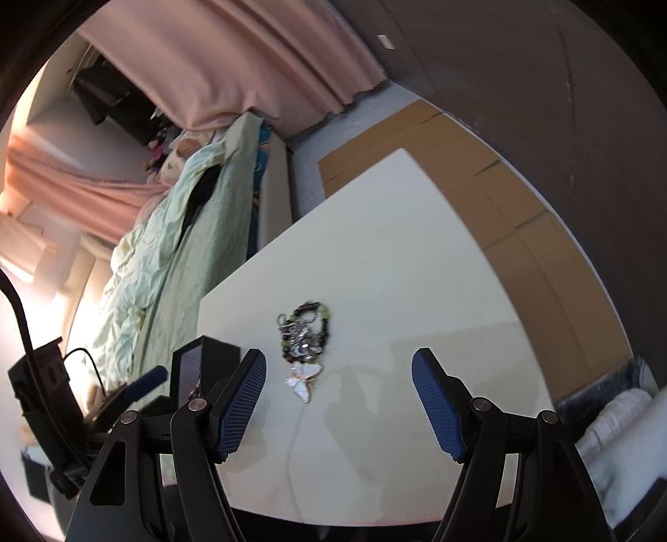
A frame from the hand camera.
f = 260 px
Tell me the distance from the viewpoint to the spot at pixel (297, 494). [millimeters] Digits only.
187

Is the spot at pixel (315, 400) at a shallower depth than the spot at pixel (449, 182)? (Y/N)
Y

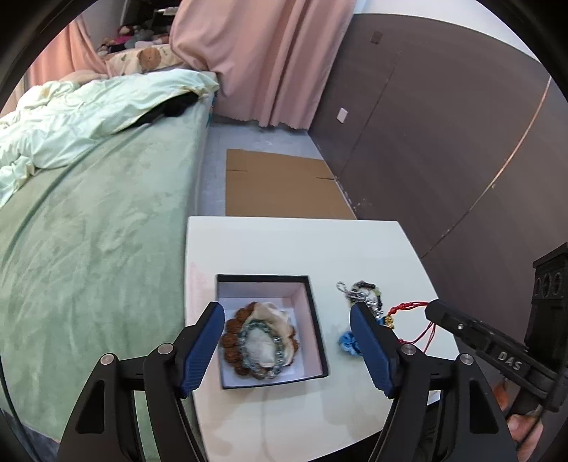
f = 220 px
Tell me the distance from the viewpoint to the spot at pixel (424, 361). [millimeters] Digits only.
62

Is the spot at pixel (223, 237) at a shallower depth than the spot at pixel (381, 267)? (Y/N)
Y

